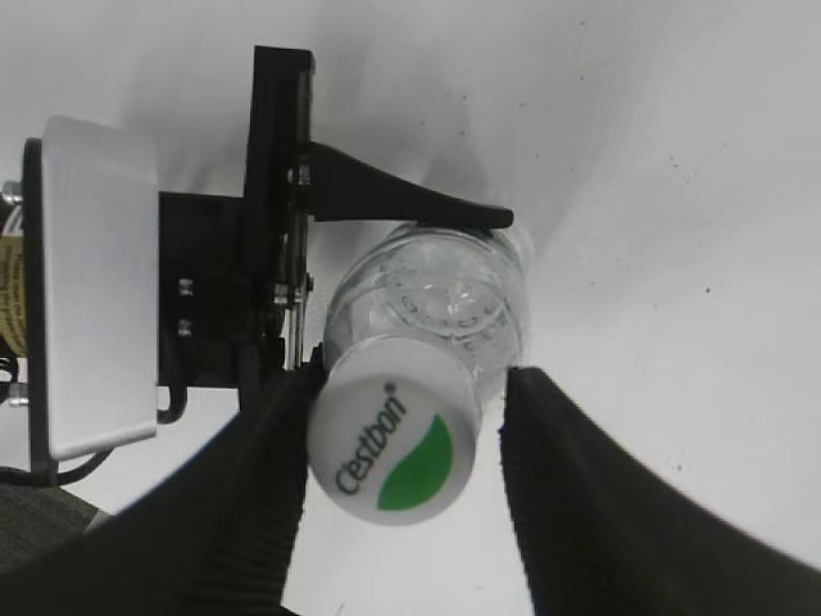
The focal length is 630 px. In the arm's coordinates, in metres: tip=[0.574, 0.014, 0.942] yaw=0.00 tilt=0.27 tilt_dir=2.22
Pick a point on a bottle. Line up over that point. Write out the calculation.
Bottle: at (389, 321)
Where the gripper would land: (407, 416)
Offset right in the picture ≈ -0.011 m
Offset up in the picture ≈ 0.006 m
Picture right, in the arm's axes = (cos(yaw), sin(yaw)) = (cos(0.00), sin(0.00)) = (1.000, 0.000)
Picture up, in the arm's axes = (-sin(yaw), cos(yaw)) = (0.000, 1.000)
Move = offset right × picture right + offset up × picture up = -0.011 × (1.000, 0.000) + 0.006 × (0.000, 1.000) = (-0.011, 0.006) m
Goal = tip + move = (0.574, 0.014) + (-0.011, 0.006) = (0.563, 0.020) m
Length of the move = √((-0.011)² + 0.006²) = 0.013 m
Lined up before the move (within 0.02 m)? 0.013 < 0.02, so yes
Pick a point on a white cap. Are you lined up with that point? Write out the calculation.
White cap: at (394, 413)
Where the gripper would land: (407, 416)
Offset right in the picture ≈ -0.001 m
Offset up in the picture ≈ 0.004 m
Picture right, in the arm's axes = (cos(yaw), sin(yaw)) = (cos(0.00), sin(0.00)) = (1.000, 0.000)
Picture up, in the arm's axes = (-sin(yaw), cos(yaw)) = (0.000, 1.000)
Move = offset right × picture right + offset up × picture up = -0.001 × (1.000, 0.000) + 0.004 × (0.000, 1.000) = (-0.001, 0.004) m
Goal = tip + move = (0.574, 0.014) + (-0.001, 0.004) = (0.573, 0.018) m
Length of the move = √((-0.001)² + 0.004²) = 0.004 m
Lined up (within 0.02 m)? 0.004 < 0.02, so yes
